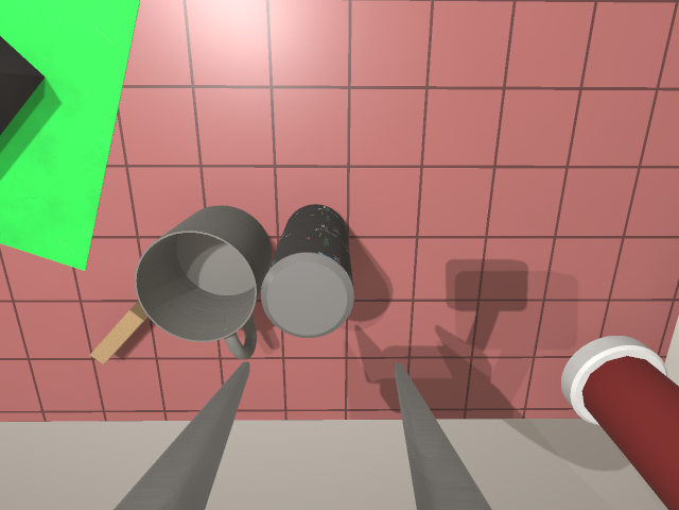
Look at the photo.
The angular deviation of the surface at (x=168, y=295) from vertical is 0°.
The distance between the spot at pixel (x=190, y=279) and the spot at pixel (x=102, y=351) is 9.8 centimetres.
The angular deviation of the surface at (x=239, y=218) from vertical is 1°.
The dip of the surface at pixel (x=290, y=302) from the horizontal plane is 0°.
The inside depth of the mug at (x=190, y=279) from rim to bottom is 7.6 centimetres.
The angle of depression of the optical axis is 71°.
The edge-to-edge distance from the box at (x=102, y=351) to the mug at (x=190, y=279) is 4.5 centimetres.
